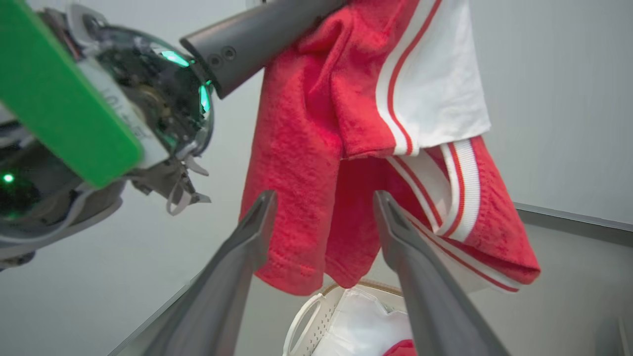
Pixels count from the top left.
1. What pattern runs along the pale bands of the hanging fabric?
It has narrow stripes running along it.
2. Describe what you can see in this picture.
A robot arm is beside a hanging piece of fabric, with a basket holding more fabric below and two gripper fingers in the foreground.
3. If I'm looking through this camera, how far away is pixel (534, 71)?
From the lens, pixel (534, 71) is about 45.0cm away.
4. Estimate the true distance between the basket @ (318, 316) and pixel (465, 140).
A straight line from the basket @ (318, 316) to pixel (465, 140) would be 43.7cm long.
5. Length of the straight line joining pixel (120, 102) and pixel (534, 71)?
distance from pixel (120, 102) to pixel (534, 71) is roughly 63.7cm
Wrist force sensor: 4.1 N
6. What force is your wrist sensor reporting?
4.1 N
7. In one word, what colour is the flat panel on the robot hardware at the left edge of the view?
Green
